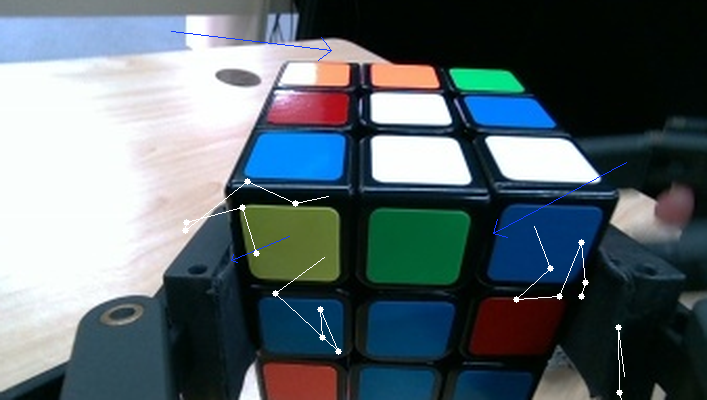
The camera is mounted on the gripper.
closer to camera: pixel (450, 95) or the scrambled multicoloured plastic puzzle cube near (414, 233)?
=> The scrambled multicoloured plastic puzzle cube near (414, 233) is nearer the lens.
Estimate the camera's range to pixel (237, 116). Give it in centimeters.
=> Depth: 42.9 cm.
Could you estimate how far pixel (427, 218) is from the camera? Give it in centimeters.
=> Roughly 7.1 cm.
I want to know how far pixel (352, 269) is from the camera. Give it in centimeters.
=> Roughly 7.8 cm.
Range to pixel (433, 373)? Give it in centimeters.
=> It's about 9.0 cm away.
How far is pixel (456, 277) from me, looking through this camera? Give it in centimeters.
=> Estimated at 7.7 cm.
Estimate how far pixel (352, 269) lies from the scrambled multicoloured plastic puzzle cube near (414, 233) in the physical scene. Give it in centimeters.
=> 1.3 cm or so.
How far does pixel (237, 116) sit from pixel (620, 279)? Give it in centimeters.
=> Looks like 40.1 cm.
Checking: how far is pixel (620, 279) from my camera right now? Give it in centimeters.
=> Depth: 6.8 cm.
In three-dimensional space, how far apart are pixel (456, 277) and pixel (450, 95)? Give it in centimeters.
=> Approximately 4.1 cm.
